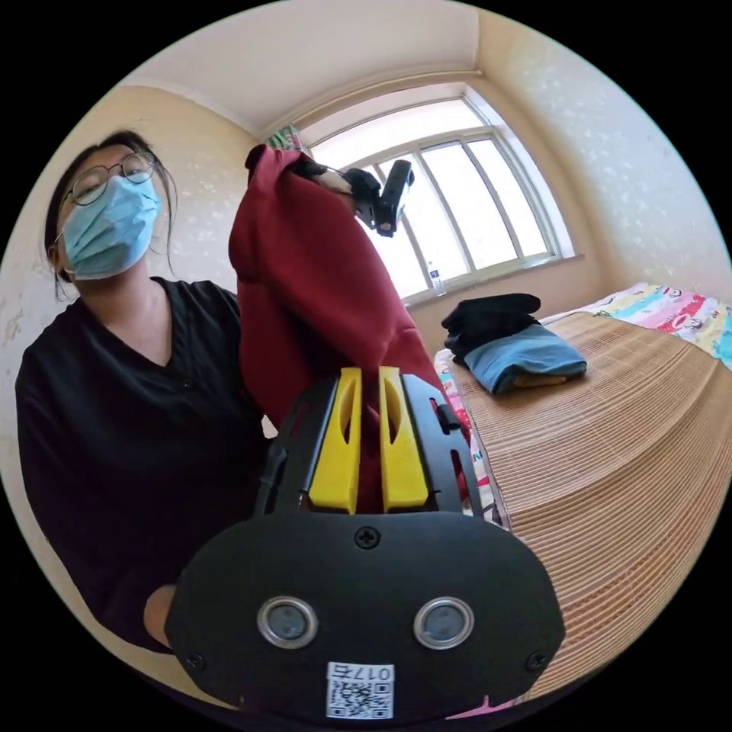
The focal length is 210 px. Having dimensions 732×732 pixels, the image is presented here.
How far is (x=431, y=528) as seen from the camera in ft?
0.149

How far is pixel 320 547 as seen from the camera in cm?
4.2

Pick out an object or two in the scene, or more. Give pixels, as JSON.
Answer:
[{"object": "window", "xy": [457, 206]}, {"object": "red long sleeve", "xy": [320, 298]}, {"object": "woven mat", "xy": [632, 473]}]

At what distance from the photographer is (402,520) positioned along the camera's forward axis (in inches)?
1.90

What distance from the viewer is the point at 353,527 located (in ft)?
0.153

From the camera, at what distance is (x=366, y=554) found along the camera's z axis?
0.134 ft

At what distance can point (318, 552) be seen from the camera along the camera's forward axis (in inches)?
1.60
